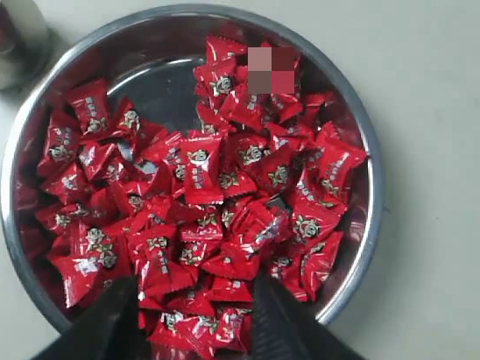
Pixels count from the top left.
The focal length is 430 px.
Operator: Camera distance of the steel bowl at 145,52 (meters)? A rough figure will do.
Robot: Looks like 0.30 meters.
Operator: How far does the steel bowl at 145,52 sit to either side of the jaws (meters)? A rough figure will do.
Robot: That's 0.03 meters to the left.
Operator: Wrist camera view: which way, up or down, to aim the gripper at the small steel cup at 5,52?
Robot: It has to go up to point at the small steel cup at 5,52.
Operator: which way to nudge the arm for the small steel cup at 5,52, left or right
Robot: Hmm, left.
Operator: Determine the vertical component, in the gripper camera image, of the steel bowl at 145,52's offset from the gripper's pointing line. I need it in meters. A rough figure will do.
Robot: Around 0.06 meters up, I think.
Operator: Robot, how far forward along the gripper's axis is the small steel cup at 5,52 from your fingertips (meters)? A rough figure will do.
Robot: About 0.18 meters along the axis.
